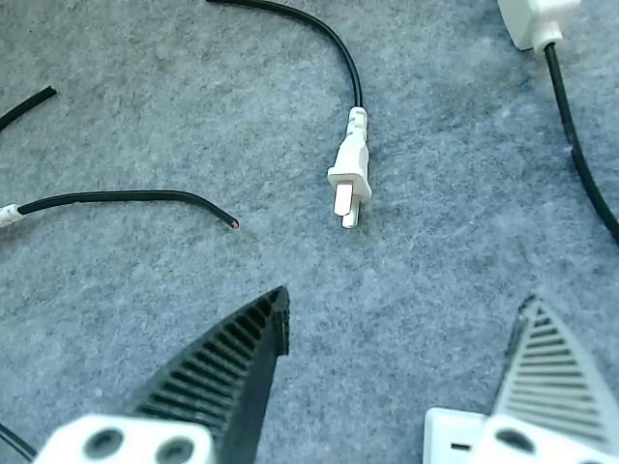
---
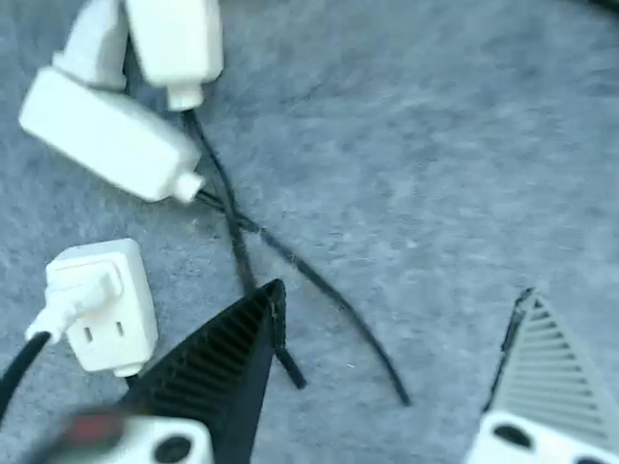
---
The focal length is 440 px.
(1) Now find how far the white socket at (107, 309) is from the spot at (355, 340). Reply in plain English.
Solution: It comes to 0.098 m.
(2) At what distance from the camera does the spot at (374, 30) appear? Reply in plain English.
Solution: Maybe 0.139 m.
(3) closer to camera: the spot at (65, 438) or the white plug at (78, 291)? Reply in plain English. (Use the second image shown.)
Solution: The spot at (65, 438) is the nearer one.
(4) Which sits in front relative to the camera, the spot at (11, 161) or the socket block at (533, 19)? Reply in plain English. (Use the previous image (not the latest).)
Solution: It looks like the socket block at (533, 19) is nearer.
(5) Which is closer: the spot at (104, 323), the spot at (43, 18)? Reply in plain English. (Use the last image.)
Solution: The spot at (43, 18) is closer to the camera.
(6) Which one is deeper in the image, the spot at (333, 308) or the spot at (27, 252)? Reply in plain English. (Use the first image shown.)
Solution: The farther one is the spot at (27, 252).
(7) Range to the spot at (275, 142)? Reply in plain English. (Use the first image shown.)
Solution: Close to 0.206 m.
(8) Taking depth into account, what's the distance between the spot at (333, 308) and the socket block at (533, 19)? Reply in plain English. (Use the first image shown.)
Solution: About 0.137 m apart.
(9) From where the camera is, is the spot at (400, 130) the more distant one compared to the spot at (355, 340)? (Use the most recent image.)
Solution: no
